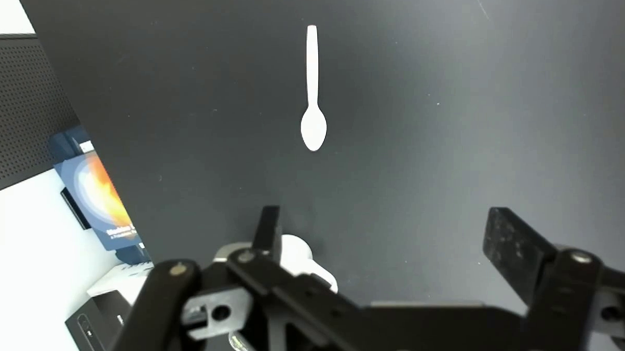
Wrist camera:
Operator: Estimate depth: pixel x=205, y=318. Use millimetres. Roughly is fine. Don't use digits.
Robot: One hundred thirteen millimetres.
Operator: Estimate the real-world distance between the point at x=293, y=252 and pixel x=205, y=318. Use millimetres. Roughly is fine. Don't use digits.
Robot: Four hundred seven millimetres.
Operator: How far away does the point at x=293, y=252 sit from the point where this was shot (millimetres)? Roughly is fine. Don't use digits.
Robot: Five hundred fifteen millimetres.
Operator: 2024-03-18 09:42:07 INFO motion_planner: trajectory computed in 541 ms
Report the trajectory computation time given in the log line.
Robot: 541 ms
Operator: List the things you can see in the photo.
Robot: Spoon, dark table, black gripper, partly hidden white object, blue and orange printed item
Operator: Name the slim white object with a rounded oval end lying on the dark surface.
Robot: A spoon
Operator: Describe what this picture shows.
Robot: A dark tabletop seen from above with a white spoon lying on it, a white object partly hidden behind a black gripper, and some items beyond the table's left edge.
